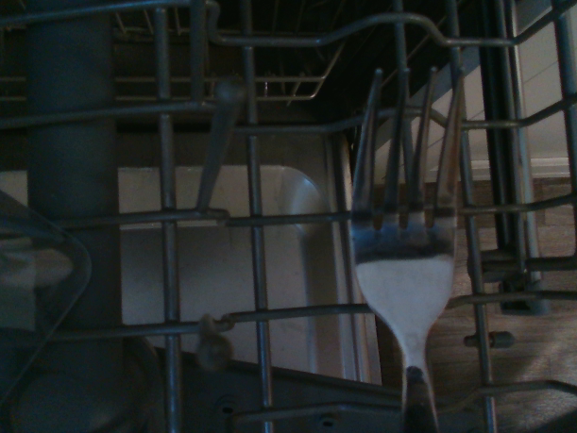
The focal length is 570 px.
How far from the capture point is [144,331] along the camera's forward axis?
6.34 inches

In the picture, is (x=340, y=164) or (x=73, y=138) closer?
(x=73, y=138)

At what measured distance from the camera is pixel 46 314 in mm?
162

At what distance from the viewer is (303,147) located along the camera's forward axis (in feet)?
1.864

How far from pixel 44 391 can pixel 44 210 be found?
5.2 cm

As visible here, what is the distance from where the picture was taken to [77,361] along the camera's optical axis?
166 millimetres

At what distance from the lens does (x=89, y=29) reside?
0.588 feet

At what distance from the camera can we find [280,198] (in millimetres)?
563

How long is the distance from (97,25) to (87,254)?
73 mm

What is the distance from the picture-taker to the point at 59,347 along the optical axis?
16.5 cm

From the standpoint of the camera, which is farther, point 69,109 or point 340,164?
point 340,164

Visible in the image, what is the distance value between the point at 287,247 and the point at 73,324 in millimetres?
413

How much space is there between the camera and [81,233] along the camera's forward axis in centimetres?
16.9

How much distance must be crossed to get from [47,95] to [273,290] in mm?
409

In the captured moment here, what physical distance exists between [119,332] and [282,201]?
406 mm

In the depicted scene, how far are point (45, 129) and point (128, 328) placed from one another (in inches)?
2.59

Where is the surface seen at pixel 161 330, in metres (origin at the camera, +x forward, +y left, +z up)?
(0.161, 0.035, -0.032)

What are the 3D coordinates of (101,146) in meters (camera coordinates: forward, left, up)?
(0.181, 0.059, 0.022)

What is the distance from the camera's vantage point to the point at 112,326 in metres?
0.163

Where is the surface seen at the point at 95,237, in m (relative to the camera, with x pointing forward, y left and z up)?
(0.171, 0.057, -0.006)
